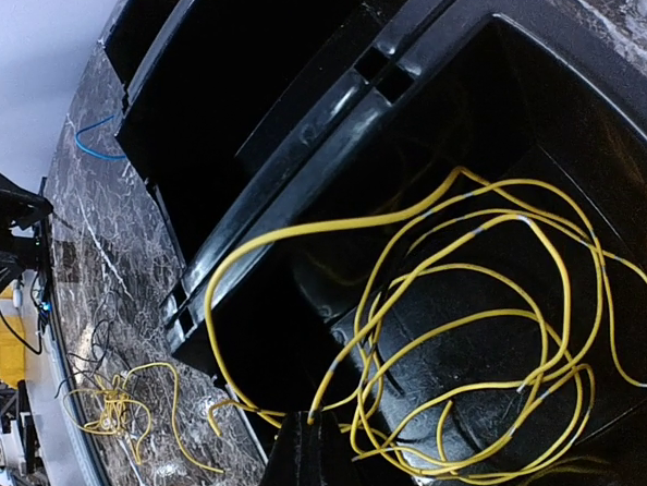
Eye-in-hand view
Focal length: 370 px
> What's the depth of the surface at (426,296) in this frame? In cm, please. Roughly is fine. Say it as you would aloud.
fourteen centimetres
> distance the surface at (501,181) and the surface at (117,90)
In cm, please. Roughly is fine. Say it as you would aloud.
forty-six centimetres
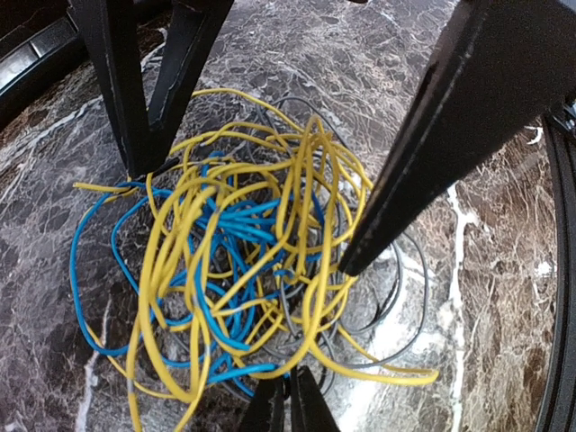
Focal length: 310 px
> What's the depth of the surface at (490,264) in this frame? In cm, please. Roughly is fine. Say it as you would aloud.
fifteen centimetres
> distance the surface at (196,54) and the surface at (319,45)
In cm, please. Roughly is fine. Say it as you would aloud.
fifteen centimetres
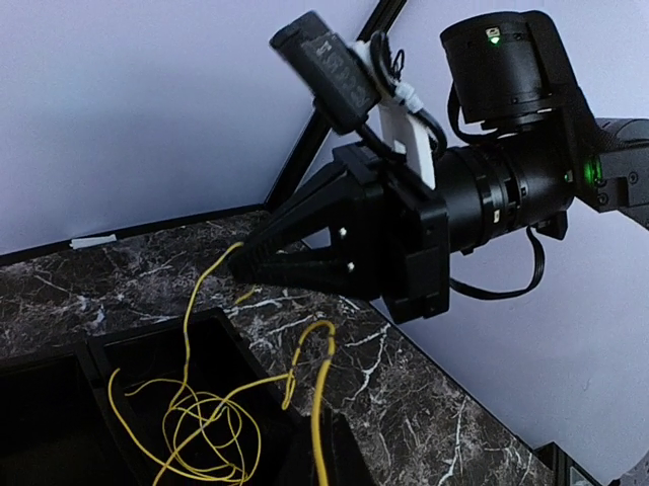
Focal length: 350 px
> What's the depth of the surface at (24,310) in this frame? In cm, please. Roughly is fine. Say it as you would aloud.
twenty-five centimetres
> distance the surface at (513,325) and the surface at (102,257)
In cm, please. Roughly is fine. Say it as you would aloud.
sixty centimetres
